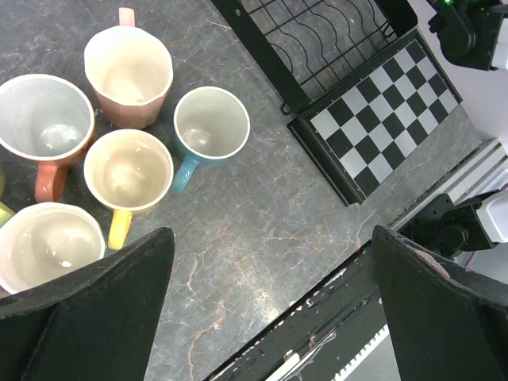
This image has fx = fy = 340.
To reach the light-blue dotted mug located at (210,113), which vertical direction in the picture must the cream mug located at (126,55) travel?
down

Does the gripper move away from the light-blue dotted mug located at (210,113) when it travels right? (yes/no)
Yes

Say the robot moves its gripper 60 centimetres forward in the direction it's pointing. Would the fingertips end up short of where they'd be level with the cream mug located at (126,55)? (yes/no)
No

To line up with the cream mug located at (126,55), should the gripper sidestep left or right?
left

